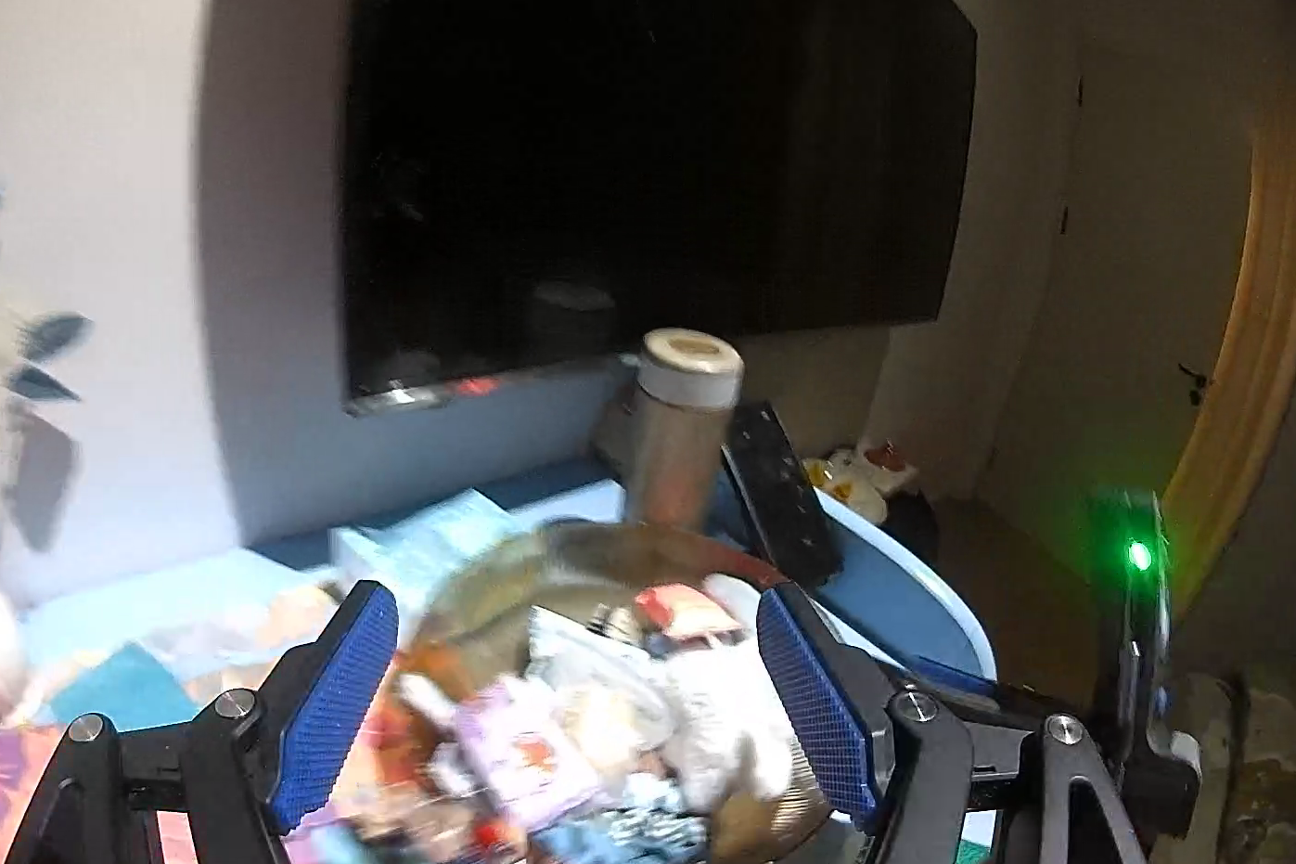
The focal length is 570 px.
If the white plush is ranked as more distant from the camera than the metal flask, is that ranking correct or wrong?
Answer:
wrong
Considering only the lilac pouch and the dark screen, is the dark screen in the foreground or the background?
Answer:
the background
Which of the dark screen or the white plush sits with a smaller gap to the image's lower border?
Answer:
the white plush
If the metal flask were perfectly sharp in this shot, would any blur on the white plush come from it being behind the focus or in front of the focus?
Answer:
in front of the focus
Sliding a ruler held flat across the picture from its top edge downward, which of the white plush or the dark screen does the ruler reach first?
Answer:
the dark screen
